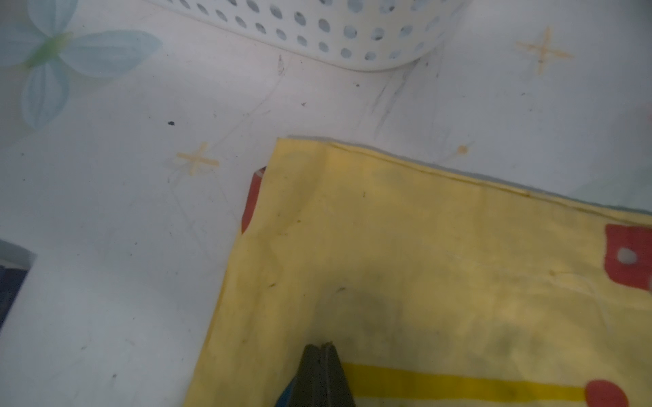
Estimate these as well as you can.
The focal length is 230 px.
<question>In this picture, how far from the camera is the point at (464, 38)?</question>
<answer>About 131 mm</answer>
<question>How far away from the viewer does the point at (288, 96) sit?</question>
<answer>About 126 mm</answer>
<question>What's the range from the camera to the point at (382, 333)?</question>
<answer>About 96 mm</answer>
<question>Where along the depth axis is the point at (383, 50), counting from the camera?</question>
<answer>About 105 mm</answer>
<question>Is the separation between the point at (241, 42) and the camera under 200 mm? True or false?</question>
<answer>True</answer>
